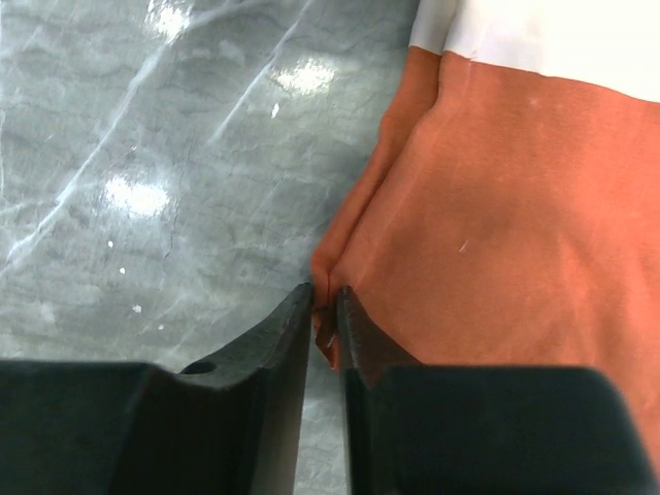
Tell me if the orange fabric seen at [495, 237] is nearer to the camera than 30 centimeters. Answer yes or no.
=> yes
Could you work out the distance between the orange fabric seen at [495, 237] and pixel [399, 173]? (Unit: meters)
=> Estimated: 0.042 meters.
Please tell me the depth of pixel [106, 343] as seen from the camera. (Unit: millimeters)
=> 156 millimeters, roughly.
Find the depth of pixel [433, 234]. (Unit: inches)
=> Estimated at 5.7 inches.
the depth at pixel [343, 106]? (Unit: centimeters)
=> Looks like 13.7 centimeters.
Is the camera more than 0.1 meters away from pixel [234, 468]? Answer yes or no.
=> no
